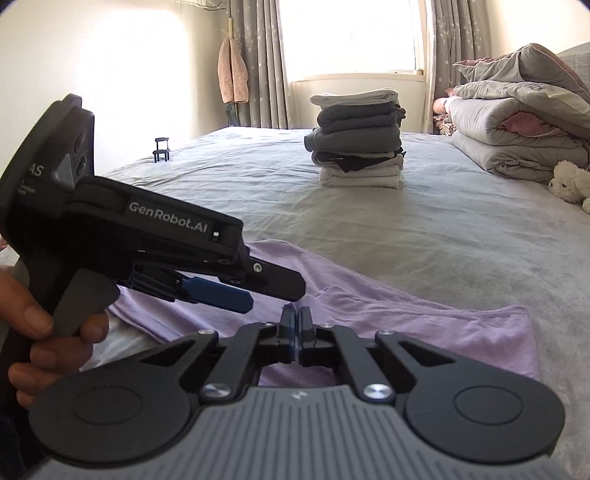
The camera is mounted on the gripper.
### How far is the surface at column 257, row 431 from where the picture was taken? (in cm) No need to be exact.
4

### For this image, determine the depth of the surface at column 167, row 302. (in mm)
233

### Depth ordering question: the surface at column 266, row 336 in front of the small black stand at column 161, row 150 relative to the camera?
Yes.

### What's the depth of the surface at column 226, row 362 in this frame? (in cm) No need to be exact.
7

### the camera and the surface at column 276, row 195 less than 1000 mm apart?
Yes.

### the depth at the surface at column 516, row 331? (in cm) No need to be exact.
16

